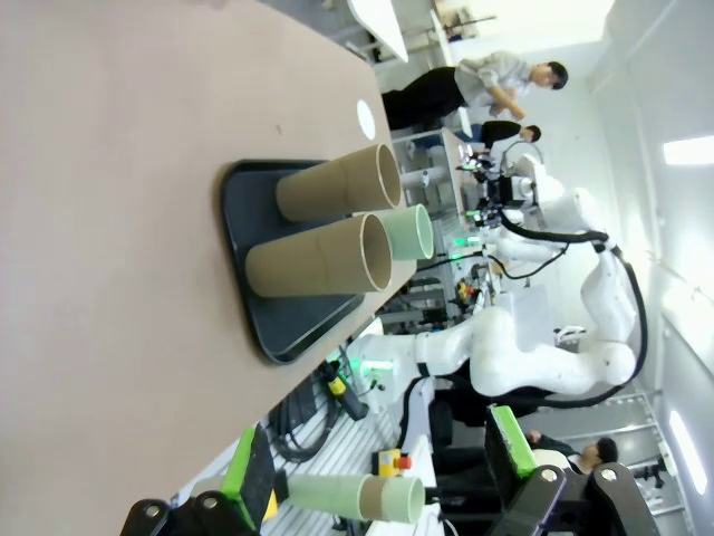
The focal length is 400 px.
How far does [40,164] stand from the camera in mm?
245

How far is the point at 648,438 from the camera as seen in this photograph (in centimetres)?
291.9

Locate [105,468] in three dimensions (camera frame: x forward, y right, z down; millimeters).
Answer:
(263, -207, 160)

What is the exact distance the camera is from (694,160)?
234.5 cm

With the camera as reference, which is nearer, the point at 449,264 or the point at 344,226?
the point at 344,226

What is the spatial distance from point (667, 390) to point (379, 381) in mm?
3748

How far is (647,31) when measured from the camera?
2.433m

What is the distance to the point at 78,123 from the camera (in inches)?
10.97

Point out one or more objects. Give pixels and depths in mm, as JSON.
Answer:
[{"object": "tray", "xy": [273, 321], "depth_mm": 511}]

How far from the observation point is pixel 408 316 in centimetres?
265.6

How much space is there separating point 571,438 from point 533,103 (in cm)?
370.2

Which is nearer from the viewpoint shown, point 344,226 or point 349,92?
point 344,226

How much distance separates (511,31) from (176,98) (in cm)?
400.3

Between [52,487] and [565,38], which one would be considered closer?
[52,487]

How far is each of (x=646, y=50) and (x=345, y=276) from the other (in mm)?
3984

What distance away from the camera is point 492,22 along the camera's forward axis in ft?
10.913

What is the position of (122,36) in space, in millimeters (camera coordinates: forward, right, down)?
(316, -241, -245)

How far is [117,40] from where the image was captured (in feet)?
1.023
